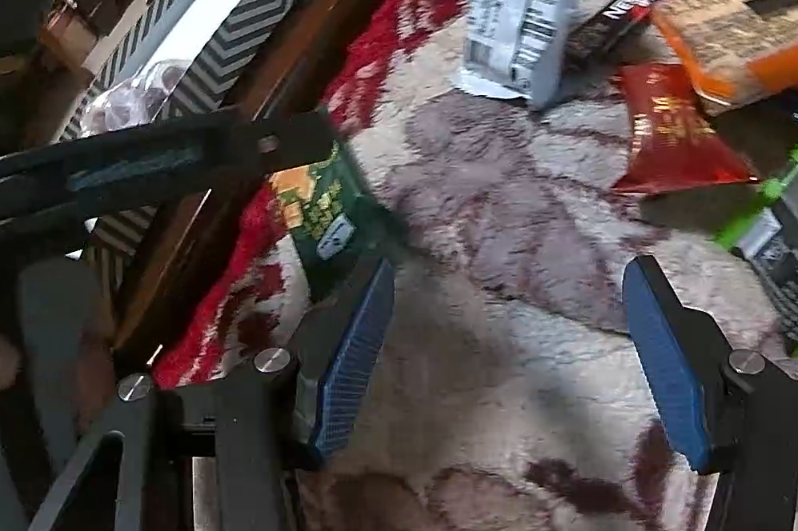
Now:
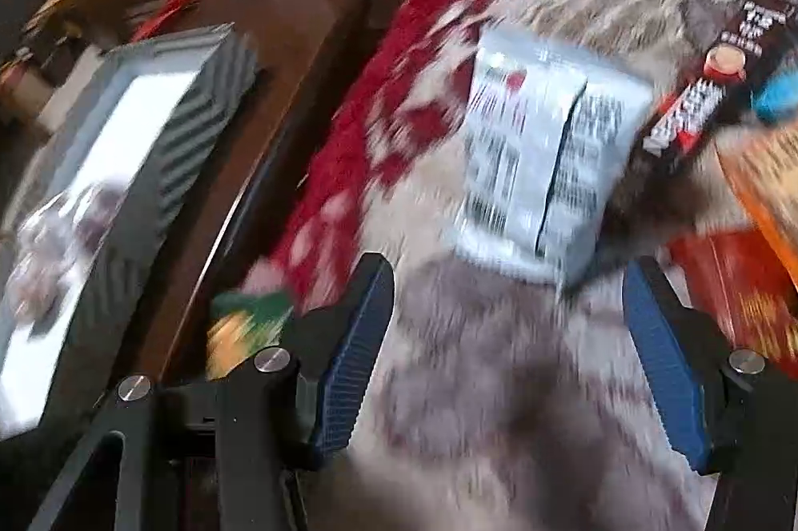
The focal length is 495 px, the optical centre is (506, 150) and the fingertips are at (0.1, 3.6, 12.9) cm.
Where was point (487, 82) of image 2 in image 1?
out of view
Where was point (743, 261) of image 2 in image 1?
[663, 77]
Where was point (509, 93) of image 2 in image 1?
out of view
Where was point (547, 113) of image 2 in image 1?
out of view
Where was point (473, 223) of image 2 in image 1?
[469, 64]
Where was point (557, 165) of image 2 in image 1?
[527, 9]
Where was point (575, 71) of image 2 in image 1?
out of view
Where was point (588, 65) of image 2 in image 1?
out of view
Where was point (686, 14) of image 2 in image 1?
out of view
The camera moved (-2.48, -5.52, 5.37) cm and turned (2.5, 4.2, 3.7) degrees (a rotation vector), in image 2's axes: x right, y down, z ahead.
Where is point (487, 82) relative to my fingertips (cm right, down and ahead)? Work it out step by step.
Match in image 1: out of view, so can't triangulate
Depth by eye ≈ 16.4 cm
Right of the camera = (x - centre x) * depth / focal length = (487 - 506) * 16.4 / 495 = -0.6 cm
Down from the camera = (y - centre y) * depth / focal length = (82 - 150) * 16.4 / 495 = -2.3 cm
From the fingertips = (right, down, depth) - fingertips = (-0.6, -2.3, 16.4) - (0.1, 3.6, 12.9) = (-0.7, -5.9, 3.5) cm
If I closed now, would that point be between the fingertips? no
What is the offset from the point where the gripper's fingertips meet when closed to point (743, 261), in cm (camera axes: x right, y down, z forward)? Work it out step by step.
Match in image 1: (663, 77)
Lens distortion: too large to triangulate
Depth by eye ≈ 12.9 cm
Right of the camera ≈ 6.9 cm
Down from the camera ≈ 3.2 cm
From the fingertips = (right, down, depth) - fingertips = (6.9, 3.2, 12.9) - (0.1, 3.6, 12.9) = (6.8, -0.4, 0.0) cm
If I closed now, would that point be between the fingertips? no
